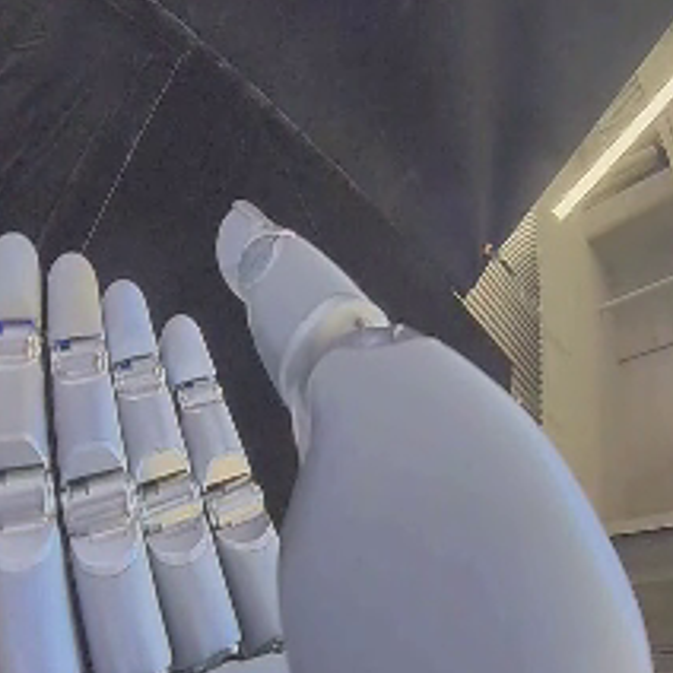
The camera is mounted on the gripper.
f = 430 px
Does the spot at (23, 77) sit beyond the 34 cm mark from the camera?
Yes.
Does the spot at (642, 465) sit beyond the 90 cm mark from the camera?
Yes.
Does the spot at (252, 74) sit beyond the 61 cm mark from the camera?
Yes.
Does the spot at (426, 207) sit beyond the 290 cm mark from the camera?
No.
Does the spot at (480, 80) sit beyond the 240 cm mark from the camera?
No.
